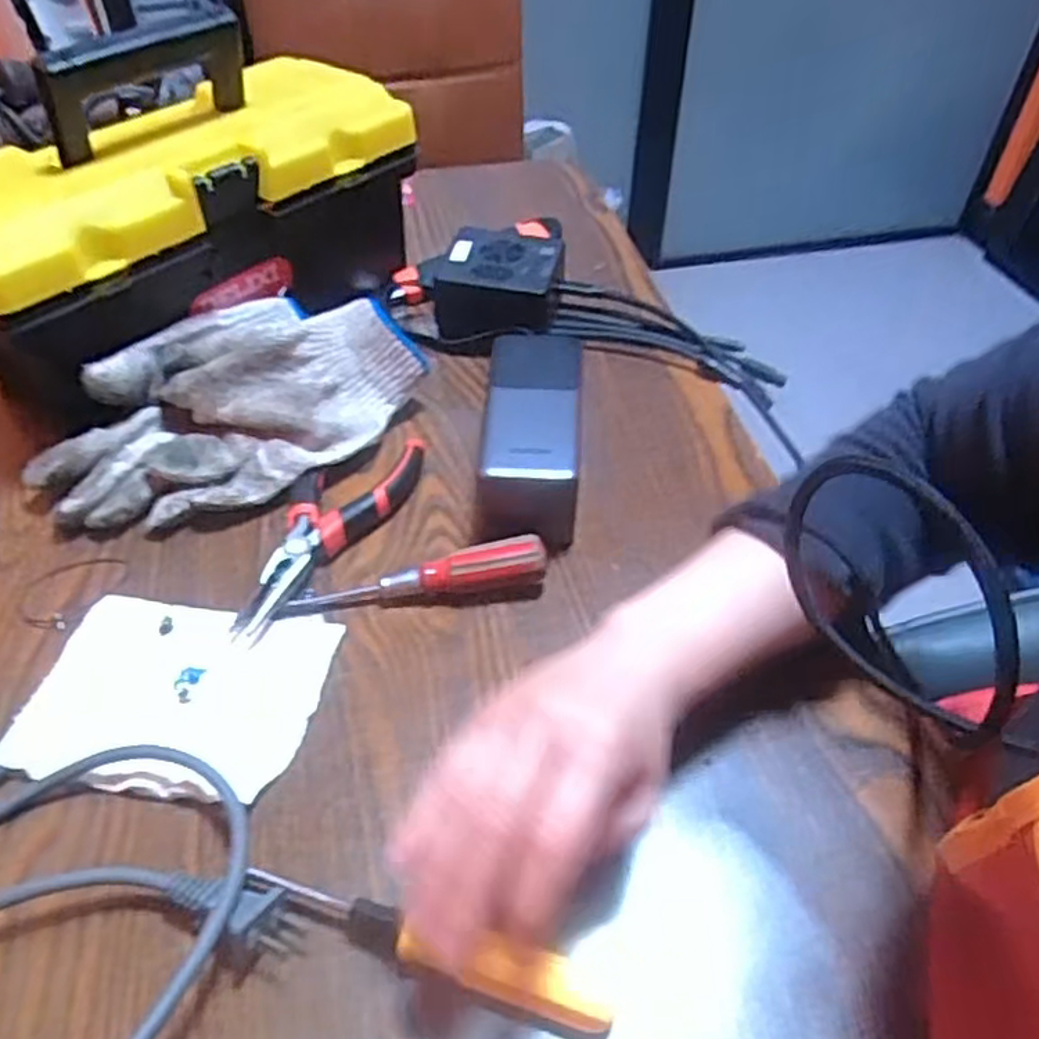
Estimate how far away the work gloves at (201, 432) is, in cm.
48.4
